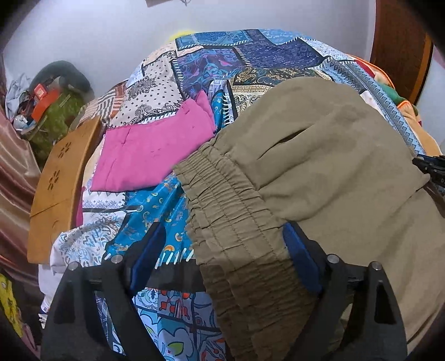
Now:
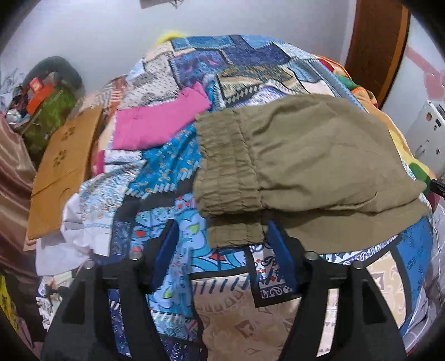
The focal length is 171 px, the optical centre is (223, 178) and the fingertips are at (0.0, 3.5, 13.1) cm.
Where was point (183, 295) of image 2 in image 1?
out of view
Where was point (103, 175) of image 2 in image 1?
[79, 230]
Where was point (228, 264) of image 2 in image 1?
out of view
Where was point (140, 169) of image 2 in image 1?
[120, 226]
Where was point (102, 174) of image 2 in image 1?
[78, 228]
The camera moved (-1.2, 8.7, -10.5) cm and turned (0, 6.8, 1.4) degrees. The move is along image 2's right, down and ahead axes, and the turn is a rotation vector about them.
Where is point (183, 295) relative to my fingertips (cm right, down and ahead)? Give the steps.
Match in image 1: out of view, so can't triangulate
Estimated depth: about 15.1 cm
Right of the camera: about -4.4 cm
Down from the camera: about 12.7 cm
Offset = (right, down, depth) - fingertips = (-4.4, 12.7, 15.1) - (0.0, 3.5, 13.1) = (-4.4, 9.2, 2.0) cm
Between the fingers? no
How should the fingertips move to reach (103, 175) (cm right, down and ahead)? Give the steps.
Match in image 1: (79, 230)
Lens distortion: too large to triangulate
Estimated depth: about 25.8 cm
Right of the camera: about -22.0 cm
Down from the camera: about -0.5 cm
Offset = (right, down, depth) - fingertips = (-22.0, -0.5, 25.8) - (0.0, 3.5, 13.1) = (-22.0, -4.0, 12.7) cm
Between the fingers? no
